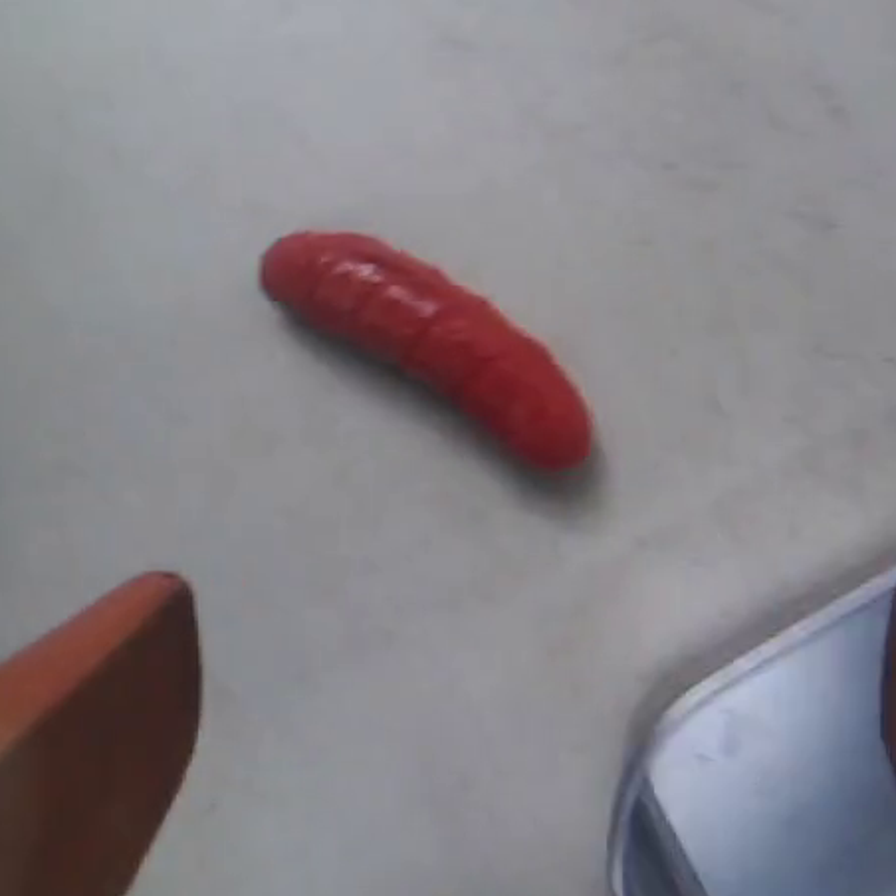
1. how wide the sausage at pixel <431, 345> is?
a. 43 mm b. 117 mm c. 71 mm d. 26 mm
d. 26 mm
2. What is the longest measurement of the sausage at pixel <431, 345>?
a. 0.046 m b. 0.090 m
b. 0.090 m
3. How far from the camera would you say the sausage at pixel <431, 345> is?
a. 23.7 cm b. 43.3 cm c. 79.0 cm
a. 23.7 cm
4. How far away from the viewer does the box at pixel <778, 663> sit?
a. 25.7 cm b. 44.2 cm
a. 25.7 cm
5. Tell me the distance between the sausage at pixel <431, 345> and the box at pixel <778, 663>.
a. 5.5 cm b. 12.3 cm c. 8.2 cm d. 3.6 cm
b. 12.3 cm
